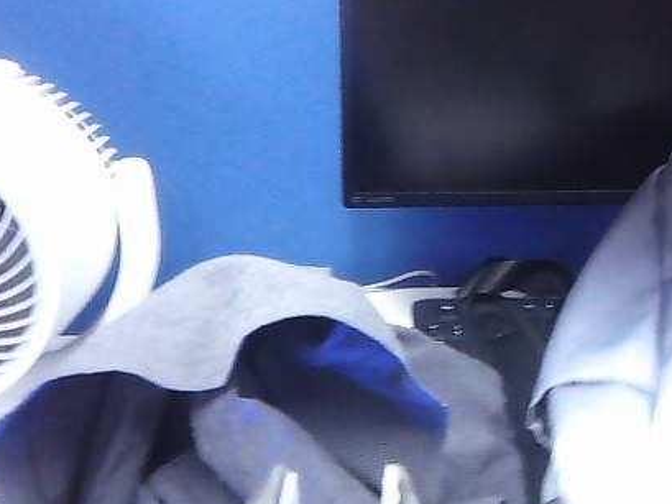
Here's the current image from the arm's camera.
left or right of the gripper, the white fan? left
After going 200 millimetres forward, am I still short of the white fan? yes
